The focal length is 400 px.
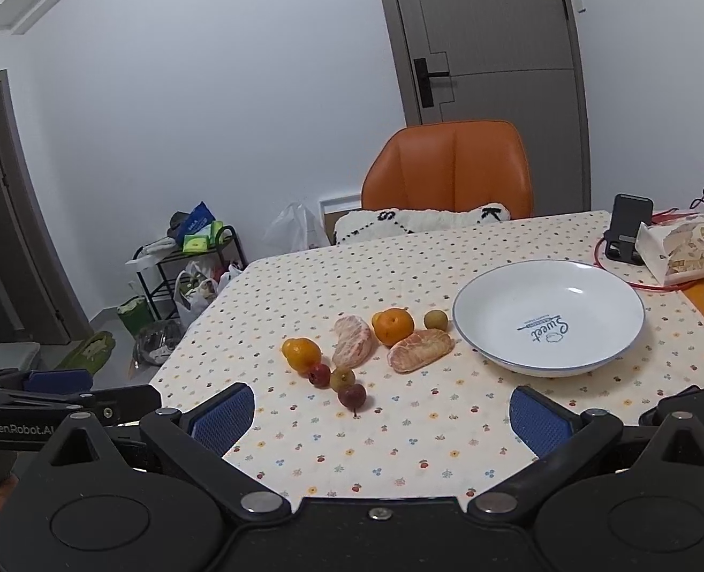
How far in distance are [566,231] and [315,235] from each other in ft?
4.61

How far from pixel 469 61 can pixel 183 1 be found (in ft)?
4.93

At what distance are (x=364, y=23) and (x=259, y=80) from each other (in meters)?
0.58

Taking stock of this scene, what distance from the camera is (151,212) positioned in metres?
2.18

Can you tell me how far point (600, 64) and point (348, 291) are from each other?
1552 mm

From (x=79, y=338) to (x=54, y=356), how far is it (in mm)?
264

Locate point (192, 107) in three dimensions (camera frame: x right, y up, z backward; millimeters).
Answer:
(-857, 936, -1853)

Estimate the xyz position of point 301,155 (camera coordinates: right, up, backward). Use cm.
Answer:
(-25.8, 64.8, -190.8)

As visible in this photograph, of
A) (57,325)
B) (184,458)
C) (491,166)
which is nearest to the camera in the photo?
(184,458)

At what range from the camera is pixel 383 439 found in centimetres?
32.7

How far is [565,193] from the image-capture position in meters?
1.77

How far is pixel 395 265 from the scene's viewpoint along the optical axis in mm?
628

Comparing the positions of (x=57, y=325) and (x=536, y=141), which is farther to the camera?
(x=57, y=325)

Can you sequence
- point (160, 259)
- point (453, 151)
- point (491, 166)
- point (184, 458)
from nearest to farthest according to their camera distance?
point (184, 458) < point (491, 166) < point (453, 151) < point (160, 259)

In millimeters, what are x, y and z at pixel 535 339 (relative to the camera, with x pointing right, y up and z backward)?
(189, -56, -383)

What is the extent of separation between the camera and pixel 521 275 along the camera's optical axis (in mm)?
456

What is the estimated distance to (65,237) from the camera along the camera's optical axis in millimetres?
2309

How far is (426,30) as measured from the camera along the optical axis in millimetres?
1521

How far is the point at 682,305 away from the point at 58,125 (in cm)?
305.6

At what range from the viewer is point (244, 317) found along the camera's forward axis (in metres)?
0.59

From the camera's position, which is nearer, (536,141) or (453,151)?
(453,151)

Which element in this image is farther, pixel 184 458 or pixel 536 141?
pixel 536 141

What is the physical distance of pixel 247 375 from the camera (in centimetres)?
45.5
